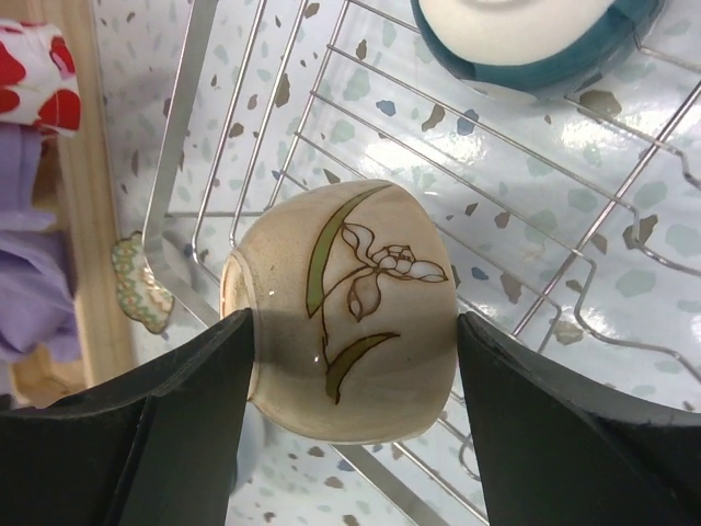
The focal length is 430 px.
Q1. I need to know: is the surface at (641, 391) nearer the camera than the surface at (503, 416) is? True or false?
A1. false

Q2. Please determine whether the surface at (559, 441) is closer to the camera than the surface at (435, 213). True or false?
A2. true

Q3. Find the depth of the surface at (460, 266). Answer in centimetres.
A3. 28.3 centimeters

Q4. Tell me the distance from the camera to the surface at (539, 246). Answer in centimetres.
A4. 25.5 centimeters

Q5. What's the length of the vector from the surface at (503, 416) to the surface at (18, 391)? Answer in centimetres.
A5. 74.0 centimeters

Q6. 45 centimeters — is the surface at (18, 391) closer than that to the camera? True or false?
A6. false

Q7. Could you work out the distance between the surface at (559, 441) and the surface at (435, 213)? Answer in centimetres.
A7. 22.4 centimeters

